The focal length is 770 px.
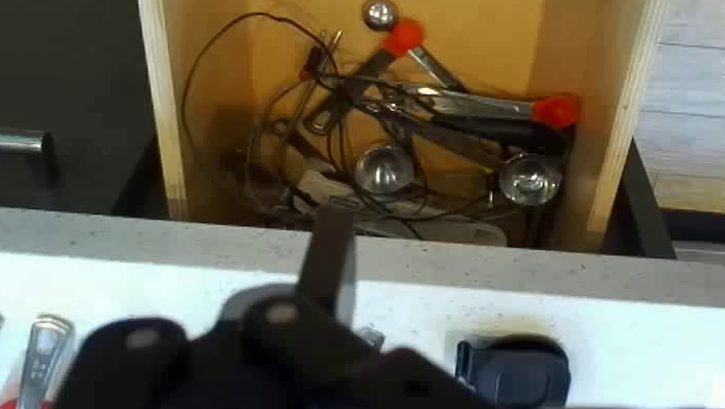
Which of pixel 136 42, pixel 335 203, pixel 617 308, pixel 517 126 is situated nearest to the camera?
pixel 617 308

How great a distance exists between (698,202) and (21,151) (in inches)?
52.30

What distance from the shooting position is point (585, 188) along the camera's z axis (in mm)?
466

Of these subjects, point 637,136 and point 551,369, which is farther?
point 637,136

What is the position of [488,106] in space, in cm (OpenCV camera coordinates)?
(8.2, -6.4, 49.0)

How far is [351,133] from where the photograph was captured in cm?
52.1

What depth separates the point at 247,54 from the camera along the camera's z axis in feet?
1.637

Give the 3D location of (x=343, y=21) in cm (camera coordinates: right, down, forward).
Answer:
(-1.2, -11.6, 48.2)

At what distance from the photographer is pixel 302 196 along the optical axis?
1.731 ft

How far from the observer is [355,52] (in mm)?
493

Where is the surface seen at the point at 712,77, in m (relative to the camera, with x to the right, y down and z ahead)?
(0.618, -0.223, 1.301)

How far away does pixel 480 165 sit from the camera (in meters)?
0.521

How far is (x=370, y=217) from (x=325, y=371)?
0.415 meters

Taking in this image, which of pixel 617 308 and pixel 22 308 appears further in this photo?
pixel 22 308

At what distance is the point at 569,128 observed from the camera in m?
0.497

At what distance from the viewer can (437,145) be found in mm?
513

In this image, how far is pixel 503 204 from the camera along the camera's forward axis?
526mm

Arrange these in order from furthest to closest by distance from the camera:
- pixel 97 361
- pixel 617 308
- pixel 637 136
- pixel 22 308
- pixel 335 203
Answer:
pixel 637 136 → pixel 335 203 → pixel 22 308 → pixel 617 308 → pixel 97 361

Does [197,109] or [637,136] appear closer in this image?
[197,109]

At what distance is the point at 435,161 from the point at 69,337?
0.249 metres

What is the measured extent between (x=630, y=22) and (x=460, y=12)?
0.115 m

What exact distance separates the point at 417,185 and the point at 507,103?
0.275ft

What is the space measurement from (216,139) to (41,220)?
11.4cm
